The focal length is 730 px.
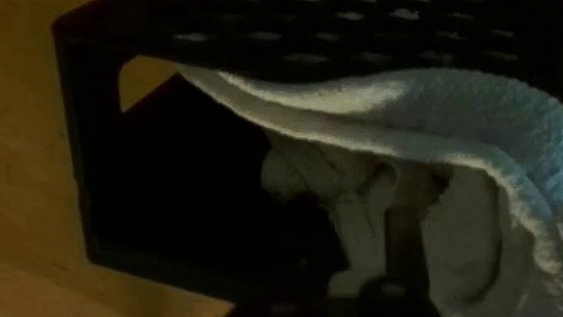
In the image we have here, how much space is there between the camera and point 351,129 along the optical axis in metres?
0.164

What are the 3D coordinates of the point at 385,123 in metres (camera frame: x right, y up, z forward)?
(0.024, 0.008, 0.162)

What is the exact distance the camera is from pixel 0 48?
0.396 m

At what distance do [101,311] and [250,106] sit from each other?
13.08 inches

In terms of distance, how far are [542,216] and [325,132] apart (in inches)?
2.04

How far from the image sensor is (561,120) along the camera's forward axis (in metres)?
0.152

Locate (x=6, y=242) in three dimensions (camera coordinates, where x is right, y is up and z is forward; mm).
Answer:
(-169, -53, 476)

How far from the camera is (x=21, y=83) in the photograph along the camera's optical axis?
0.403 metres

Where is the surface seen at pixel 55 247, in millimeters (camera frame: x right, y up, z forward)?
(-135, -54, 461)

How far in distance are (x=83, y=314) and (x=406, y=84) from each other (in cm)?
37.6

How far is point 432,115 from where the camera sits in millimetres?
157

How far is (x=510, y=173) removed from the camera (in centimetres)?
14.7

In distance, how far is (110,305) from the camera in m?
0.467

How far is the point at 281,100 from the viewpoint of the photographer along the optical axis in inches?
6.74

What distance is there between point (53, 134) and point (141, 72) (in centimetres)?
7.7

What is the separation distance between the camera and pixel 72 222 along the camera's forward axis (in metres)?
0.443
